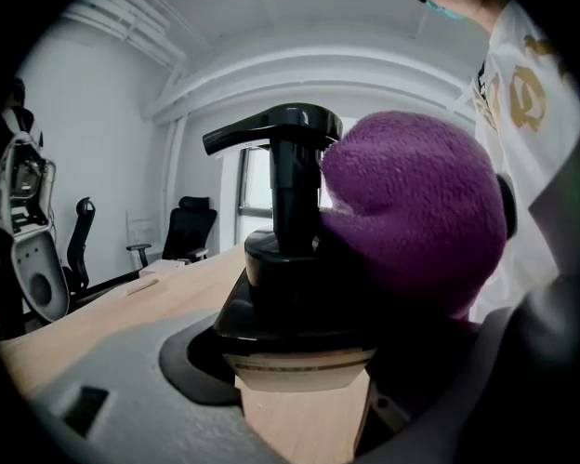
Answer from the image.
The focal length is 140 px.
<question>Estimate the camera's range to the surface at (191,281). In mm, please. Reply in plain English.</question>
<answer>The camera sees the surface at (191,281) at a depth of 391 millimetres.</answer>
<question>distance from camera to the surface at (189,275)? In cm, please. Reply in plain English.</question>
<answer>The z-distance from the camera to the surface at (189,275) is 41.9 centimetres.</answer>
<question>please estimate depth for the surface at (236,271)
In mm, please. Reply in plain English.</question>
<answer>The surface at (236,271) lies at roughly 503 millimetres from the camera.</answer>
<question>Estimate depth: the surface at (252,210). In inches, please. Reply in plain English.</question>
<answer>The distance from the camera to the surface at (252,210) is 62.4 inches.</answer>
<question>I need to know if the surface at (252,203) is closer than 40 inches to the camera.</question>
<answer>no</answer>
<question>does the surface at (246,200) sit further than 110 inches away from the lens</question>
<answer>no</answer>
